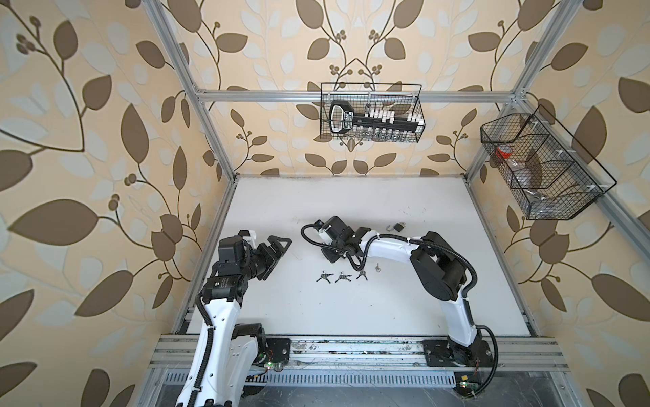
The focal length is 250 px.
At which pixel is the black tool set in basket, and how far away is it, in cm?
(343, 118), 85.8 cm
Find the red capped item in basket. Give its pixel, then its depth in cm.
(503, 151), 89.1 cm
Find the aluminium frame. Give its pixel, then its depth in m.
(202, 98), 0.937 m
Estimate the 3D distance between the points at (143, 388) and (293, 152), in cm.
94.3
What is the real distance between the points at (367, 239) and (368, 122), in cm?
41.5
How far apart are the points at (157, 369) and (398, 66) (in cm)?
122.4
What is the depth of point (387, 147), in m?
1.137
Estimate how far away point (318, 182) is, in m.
1.222
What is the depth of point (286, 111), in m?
1.001
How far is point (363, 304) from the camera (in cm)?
84.9
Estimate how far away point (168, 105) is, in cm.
82.4
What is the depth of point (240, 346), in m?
0.609
